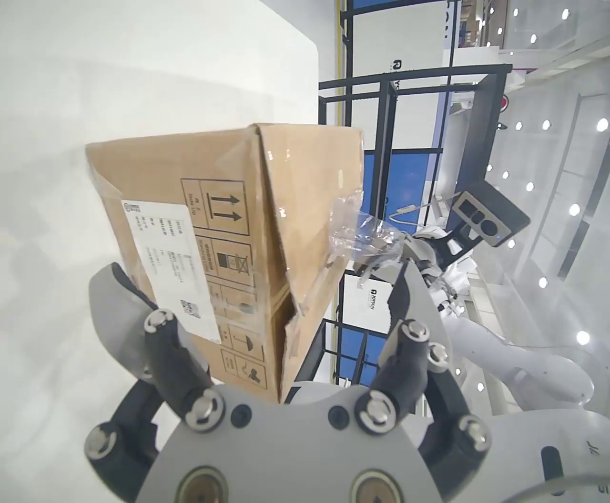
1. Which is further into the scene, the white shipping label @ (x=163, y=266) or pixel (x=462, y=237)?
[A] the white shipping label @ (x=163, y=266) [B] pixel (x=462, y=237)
B
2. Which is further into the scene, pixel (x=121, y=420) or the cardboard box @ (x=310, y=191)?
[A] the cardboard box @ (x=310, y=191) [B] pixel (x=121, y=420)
A
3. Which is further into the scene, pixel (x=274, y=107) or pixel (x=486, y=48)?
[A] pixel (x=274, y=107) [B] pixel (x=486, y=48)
B
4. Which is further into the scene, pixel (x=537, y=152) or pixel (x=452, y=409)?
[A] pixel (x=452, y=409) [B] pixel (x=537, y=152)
B
